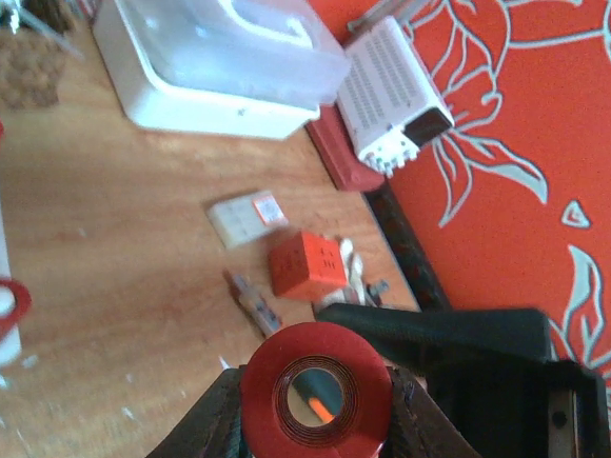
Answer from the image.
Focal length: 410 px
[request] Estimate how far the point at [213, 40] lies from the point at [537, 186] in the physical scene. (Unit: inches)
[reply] roughly 20.1 in
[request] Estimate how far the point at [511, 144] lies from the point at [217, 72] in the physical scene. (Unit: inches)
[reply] roughly 18.4 in
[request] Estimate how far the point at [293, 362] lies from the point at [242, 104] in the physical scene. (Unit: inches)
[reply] roughly 16.9 in
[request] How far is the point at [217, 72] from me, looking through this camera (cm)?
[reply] roughly 41.7 cm
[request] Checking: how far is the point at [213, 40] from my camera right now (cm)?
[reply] roughly 38.4 cm
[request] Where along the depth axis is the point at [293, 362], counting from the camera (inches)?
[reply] roughly 3.3 in
